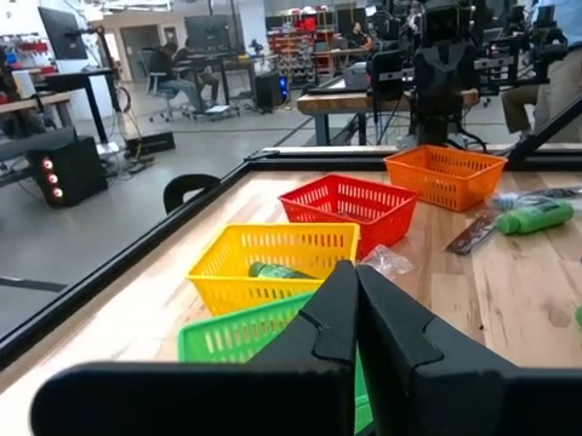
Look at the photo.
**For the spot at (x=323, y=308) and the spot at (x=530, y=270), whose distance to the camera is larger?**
The spot at (x=530, y=270)

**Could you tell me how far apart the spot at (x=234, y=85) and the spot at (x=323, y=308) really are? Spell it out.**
Five hundred eleven centimetres

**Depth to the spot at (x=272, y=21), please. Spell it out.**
Four hundred fifty-one centimetres

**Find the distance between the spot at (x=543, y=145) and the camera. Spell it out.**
Eighty-five centimetres

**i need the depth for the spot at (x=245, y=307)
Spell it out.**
Forty-three centimetres

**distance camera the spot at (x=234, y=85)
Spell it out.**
Four hundred eighty-seven centimetres

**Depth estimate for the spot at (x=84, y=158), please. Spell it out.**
Three hundred fifty-three centimetres

